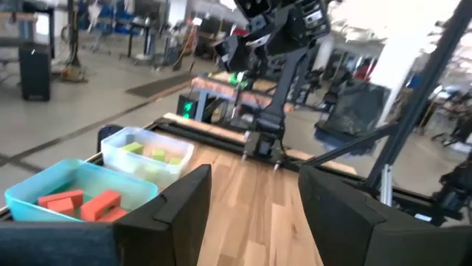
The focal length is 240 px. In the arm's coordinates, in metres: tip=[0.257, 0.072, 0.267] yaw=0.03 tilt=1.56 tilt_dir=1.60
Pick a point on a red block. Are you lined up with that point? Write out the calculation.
Red block: pixel (107, 200)
Going straight down, the gripper lands: below the picture
Gap right in the picture ≈ -0.189 m
Gap up in the picture ≈ 0.251 m
Picture right, in the arm's axes = (cos(yaw), sin(yaw)) = (cos(0.03), sin(0.03)) = (1.000, 0.030)
Picture up, in the arm's axes = (-sin(yaw), cos(yaw)) = (-0.030, 1.000)
Move = gap right * picture right + gap up * picture up = -0.189 * (1.000, 0.030) + 0.251 * (-0.030, 1.000) = (-0.197, 0.245) m
Target = tip + move = (0.257, 0.072) + (-0.197, 0.245) = (0.060, 0.317) m
Distance to move = sqrt((-0.197)^2 + 0.245^2) = 0.314 m
Lined up (within 0.02 m)? 0.314 >= 0.02, so no
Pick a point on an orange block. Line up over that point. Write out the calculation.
Orange block: pixel (61, 206)
Going straight down, the gripper lands: below the picture
Gap right in the picture ≈ -0.245 m
Gap up in the picture ≈ 0.216 m
Picture right, in the arm's axes = (cos(yaw), sin(yaw)) = (cos(0.03), sin(0.03)) = (1.000, 0.030)
Picture up, in the arm's axes = (-sin(yaw), cos(yaw)) = (-0.030, 1.000)
Move = gap right * picture right + gap up * picture up = -0.245 * (1.000, 0.030) + 0.216 * (-0.030, 1.000) = (-0.251, 0.209) m
Target = tip + move = (0.257, 0.072) + (-0.251, 0.209) = (0.006, 0.281) m
Distance to move = sqrt((-0.251)^2 + 0.209^2) = 0.327 m
Lined up before the move (within 0.02 m)? 0.327 >= 0.02, so no
